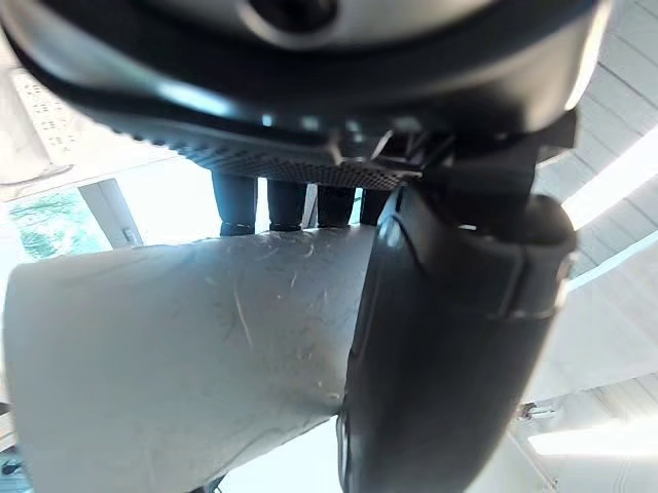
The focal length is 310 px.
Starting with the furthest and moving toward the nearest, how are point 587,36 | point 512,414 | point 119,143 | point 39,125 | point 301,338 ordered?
point 119,143 → point 39,125 → point 301,338 → point 512,414 → point 587,36

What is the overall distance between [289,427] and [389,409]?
0.107 feet

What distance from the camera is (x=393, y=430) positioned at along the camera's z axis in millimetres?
68

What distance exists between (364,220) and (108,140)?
3.247 ft

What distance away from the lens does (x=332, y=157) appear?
62mm

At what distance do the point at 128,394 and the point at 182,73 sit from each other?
0.233 feet

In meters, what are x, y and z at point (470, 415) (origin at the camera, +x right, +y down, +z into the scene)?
(0.025, 0.031, 0.060)

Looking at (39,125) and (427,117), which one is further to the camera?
(39,125)

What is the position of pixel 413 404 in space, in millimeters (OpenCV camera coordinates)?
(14, 30, 63)

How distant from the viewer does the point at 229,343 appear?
0.09 meters

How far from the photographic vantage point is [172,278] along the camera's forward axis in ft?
0.29

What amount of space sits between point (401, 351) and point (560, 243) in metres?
0.03

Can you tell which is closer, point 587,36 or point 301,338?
point 587,36

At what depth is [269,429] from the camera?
0.270 feet

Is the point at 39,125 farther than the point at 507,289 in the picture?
Yes

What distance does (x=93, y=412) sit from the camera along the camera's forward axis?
0.07 m

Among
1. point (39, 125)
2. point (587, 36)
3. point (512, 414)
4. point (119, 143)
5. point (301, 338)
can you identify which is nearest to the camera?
point (587, 36)

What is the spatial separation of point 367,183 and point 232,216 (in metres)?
0.06

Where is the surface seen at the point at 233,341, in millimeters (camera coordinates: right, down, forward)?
(-31, 24, 88)

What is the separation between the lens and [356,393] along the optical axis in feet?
0.25

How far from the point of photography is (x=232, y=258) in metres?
0.10

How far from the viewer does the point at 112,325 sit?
7.9 centimetres

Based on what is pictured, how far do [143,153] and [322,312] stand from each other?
106.6 centimetres
